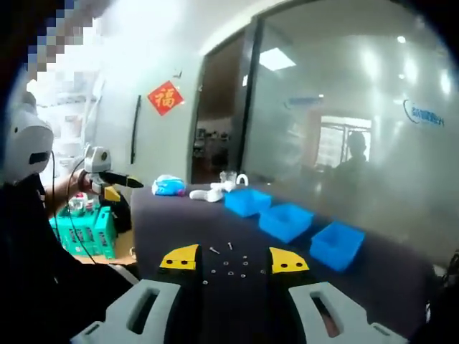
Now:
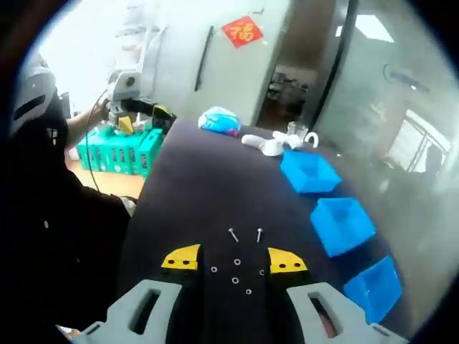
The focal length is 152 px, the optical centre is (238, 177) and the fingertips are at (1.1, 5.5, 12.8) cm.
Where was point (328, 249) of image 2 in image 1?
[284, 239]
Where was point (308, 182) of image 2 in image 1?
[248, 207]
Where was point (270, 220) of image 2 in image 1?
[232, 237]
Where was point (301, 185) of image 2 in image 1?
[245, 211]
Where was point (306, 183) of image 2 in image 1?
[247, 208]
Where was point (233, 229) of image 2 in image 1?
[213, 247]
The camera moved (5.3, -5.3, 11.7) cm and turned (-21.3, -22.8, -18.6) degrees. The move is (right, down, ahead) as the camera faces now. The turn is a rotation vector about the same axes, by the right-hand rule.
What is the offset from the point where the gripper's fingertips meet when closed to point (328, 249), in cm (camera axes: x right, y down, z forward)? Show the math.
In image 1: (284, 239)
Lens distortion: too large to triangulate
Depth by eye ~ 23.3 cm
Right of the camera ~ 17.6 cm
Down from the camera ~ 14.0 cm
Offset = (right, down, depth) - fingertips = (17.6, 14.0, 23.3) - (1.1, 5.5, 12.8) = (16.5, 8.5, 10.5) cm
Between the fingers? no
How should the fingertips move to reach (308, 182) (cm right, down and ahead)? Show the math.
In image 1: (248, 207)
Lens distortion: small
Corrected for the turn = (248, 207) rotated by (21.3, 22.8, 18.6) degrees = (311, 163)
Disparity in y = 163 - 182 = -19 px
Pixels from centre = 163 - 177 = -14 px
Depth = (focal length * move down - pixels from centre * move ahead) / disparity = (152 * (-5.3) - (-14) * 11.7) / (-19) = (-805.6 - (-163.8)) / (-19) = -641.8 / (-19) = 33.8 cm
Right of the camera ~ 16.8 cm
Down from the camera ~ 1.3 cm
Offset = (right, down, depth) - fingertips = (16.8, 1.3, 33.8) - (1.1, 5.5, 12.8) = (15.7, -4.2, 21.0) cm
Between the fingers? no
